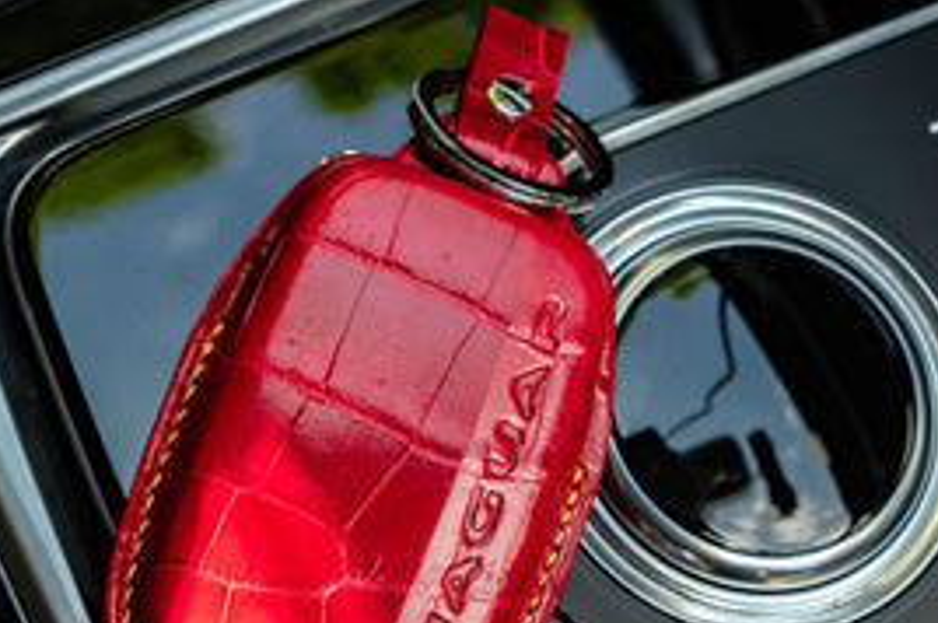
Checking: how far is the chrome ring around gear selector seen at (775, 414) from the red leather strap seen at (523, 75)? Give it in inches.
Looks like 2.8 in.
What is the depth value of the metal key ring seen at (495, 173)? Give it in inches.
That's 13.0 in.
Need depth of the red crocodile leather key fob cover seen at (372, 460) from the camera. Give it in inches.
The red crocodile leather key fob cover seen at (372, 460) sits about 12.5 in away.
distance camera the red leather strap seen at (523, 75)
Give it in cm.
The red leather strap seen at (523, 75) sits about 34.2 cm away.
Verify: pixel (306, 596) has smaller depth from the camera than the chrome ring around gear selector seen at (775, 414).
Yes
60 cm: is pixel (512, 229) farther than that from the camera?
No
